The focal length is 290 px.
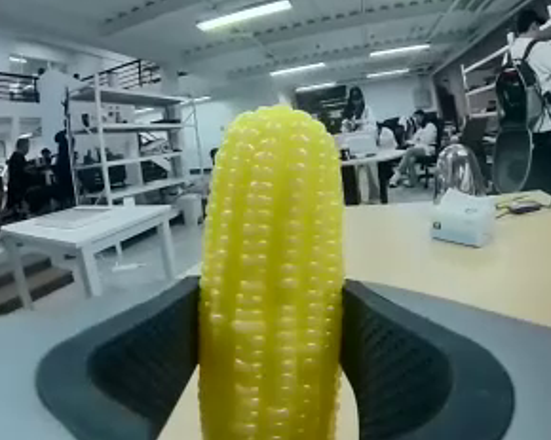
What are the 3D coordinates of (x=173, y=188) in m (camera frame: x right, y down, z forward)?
(-1.587, -0.445, 4.341)

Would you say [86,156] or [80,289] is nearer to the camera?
[80,289]

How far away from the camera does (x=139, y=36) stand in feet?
11.517

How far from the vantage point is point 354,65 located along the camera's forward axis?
479.9 centimetres

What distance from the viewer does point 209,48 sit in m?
4.298

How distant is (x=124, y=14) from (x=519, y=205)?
162.99 inches

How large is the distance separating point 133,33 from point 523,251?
4739 mm

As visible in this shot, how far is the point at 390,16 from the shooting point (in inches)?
137.01

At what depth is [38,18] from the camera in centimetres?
217.7

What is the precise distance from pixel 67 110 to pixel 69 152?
0.494 meters

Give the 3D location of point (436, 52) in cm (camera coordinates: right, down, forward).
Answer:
(310.5, -300.5, 434.0)

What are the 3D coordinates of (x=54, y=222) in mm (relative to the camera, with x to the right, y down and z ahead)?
(-1102, 72, 1258)

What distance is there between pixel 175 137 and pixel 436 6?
15.367 feet

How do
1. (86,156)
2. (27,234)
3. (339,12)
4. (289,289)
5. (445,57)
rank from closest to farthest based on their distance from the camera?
(289,289), (27,234), (86,156), (339,12), (445,57)

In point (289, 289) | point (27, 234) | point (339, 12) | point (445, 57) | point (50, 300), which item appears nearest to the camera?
point (289, 289)

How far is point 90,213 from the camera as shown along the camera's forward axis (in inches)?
57.11

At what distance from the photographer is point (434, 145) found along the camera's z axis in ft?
12.353

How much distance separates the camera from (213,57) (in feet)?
14.180

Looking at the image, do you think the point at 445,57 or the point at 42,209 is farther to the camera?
the point at 445,57

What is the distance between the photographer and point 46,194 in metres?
3.206

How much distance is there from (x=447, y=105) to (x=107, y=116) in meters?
5.538

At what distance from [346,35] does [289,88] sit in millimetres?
1546

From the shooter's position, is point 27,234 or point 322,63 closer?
point 27,234
